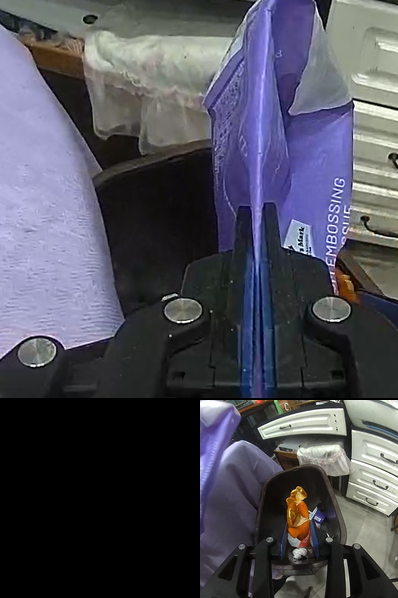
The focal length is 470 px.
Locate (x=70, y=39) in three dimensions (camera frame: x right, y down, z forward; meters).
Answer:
(-0.242, -0.282, 0.803)

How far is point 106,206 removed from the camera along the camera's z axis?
0.45 meters

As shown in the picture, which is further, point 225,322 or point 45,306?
point 45,306

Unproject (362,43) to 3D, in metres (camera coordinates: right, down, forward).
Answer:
(0.234, -0.218, 0.613)

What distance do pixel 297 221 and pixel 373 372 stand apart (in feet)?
0.32

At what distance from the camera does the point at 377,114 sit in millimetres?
690

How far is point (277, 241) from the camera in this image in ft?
0.36

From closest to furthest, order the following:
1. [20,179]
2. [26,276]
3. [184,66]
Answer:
[26,276] < [20,179] < [184,66]

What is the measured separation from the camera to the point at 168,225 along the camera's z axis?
0.52m

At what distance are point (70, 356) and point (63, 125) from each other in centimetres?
18.1

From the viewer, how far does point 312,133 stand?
168 mm

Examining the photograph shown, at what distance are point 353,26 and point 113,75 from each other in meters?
0.39

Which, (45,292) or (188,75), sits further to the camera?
(188,75)

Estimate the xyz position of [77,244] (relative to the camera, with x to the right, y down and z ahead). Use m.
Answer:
(-0.052, 0.021, 0.196)

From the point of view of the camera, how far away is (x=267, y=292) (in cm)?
9.6

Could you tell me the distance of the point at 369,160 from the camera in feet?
2.51

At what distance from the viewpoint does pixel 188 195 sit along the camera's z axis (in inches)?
19.78

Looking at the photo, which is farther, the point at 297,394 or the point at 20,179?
the point at 20,179

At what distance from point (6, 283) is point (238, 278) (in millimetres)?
122

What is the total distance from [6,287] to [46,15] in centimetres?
77.3

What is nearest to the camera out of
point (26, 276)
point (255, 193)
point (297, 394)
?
point (297, 394)

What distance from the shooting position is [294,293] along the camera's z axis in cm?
9.4
